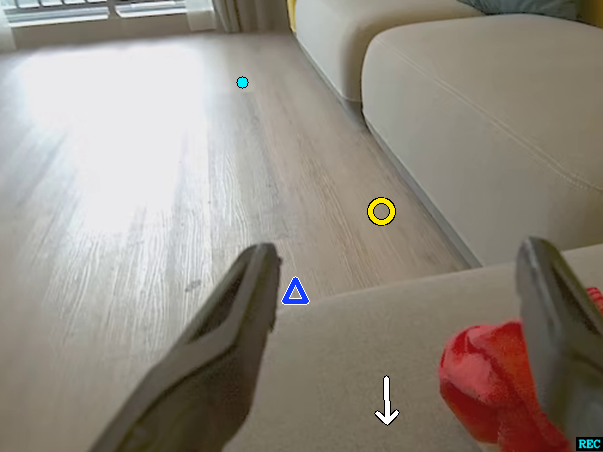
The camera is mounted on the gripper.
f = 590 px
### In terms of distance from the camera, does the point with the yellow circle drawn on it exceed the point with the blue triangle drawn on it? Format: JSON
{"answer": true}

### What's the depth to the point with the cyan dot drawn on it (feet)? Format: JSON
{"answer_ft": 8}

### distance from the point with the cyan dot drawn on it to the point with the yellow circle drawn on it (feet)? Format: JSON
{"answer_ft": 4}

